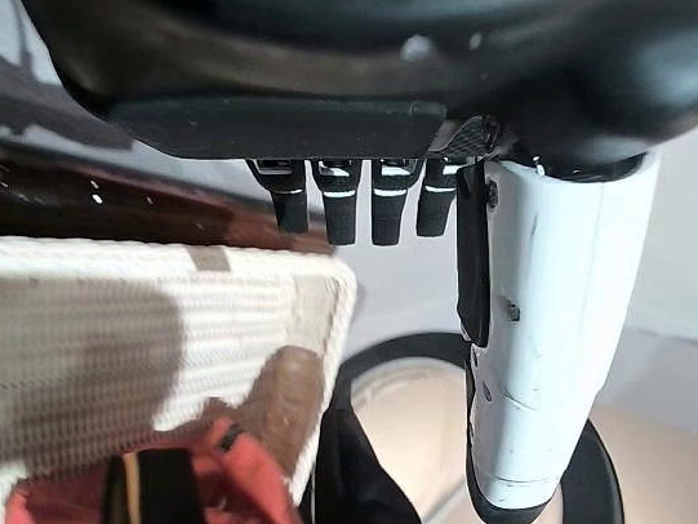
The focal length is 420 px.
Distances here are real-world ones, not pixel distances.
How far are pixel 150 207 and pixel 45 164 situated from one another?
64mm

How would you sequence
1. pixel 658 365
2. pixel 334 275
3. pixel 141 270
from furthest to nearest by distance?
pixel 658 365, pixel 334 275, pixel 141 270

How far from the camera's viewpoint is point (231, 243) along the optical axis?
355 mm

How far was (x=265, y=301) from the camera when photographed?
1.280 feet

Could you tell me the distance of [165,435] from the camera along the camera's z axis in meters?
0.37

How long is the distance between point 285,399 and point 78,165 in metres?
0.27

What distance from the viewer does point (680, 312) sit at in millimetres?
1145

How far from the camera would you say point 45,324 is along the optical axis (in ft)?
0.93

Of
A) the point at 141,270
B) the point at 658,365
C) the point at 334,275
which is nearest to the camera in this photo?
the point at 141,270

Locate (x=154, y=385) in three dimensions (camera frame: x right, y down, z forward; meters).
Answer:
(-0.160, 0.101, 0.347)

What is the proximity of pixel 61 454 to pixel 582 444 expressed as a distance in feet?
1.62

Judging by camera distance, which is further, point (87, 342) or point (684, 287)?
point (684, 287)

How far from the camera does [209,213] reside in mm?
338

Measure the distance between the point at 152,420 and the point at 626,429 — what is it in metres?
0.88

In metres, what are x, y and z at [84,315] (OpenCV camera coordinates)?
(-0.183, 0.037, 0.296)

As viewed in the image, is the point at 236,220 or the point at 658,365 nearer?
the point at 236,220

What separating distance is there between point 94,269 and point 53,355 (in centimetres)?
9.4

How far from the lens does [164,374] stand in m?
0.35

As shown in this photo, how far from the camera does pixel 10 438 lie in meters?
0.29

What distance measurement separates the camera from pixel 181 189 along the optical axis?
32.4cm

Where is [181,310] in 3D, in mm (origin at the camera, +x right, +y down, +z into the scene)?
(-135, 39, 340)

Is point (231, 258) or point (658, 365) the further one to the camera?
point (658, 365)

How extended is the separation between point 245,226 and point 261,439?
0.22m
